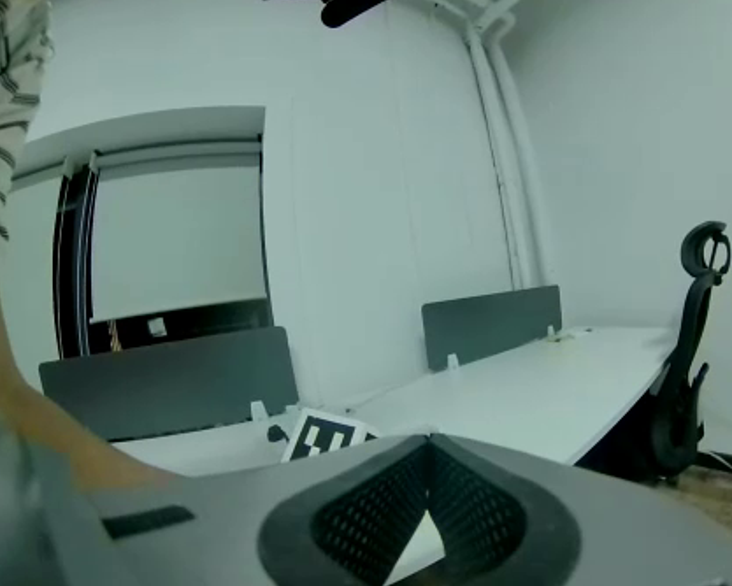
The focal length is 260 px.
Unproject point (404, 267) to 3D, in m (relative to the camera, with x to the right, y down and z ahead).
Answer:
(0.140, -0.095, 0.976)

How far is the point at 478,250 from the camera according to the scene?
1100mm

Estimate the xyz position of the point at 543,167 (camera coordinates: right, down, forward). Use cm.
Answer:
(96.5, -74.1, 120.9)

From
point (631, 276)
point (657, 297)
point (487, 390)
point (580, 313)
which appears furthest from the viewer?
point (580, 313)

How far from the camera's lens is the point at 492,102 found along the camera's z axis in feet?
3.917

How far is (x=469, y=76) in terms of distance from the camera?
1224 mm

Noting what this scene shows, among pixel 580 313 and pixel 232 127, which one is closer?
pixel 232 127

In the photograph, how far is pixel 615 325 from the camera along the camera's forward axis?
0.930m

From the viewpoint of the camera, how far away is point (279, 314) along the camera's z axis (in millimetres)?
819

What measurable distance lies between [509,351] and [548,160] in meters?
1.112

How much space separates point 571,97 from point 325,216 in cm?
145.3

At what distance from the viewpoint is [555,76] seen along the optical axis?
1.027 metres

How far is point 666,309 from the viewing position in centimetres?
69.9

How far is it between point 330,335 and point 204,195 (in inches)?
28.50

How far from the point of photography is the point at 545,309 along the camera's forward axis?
1.038m

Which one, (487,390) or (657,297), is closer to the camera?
(487,390)

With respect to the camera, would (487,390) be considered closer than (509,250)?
Yes

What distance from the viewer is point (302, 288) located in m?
0.853

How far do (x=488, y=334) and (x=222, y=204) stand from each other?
1137 mm

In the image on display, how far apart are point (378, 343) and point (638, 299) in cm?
121.2

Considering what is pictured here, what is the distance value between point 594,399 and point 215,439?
2.964ft

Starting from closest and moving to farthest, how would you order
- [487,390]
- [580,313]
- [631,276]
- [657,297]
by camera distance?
[487,390] < [657,297] < [631,276] < [580,313]

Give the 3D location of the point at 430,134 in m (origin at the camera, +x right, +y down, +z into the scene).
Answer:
(0.262, -0.723, 1.080)
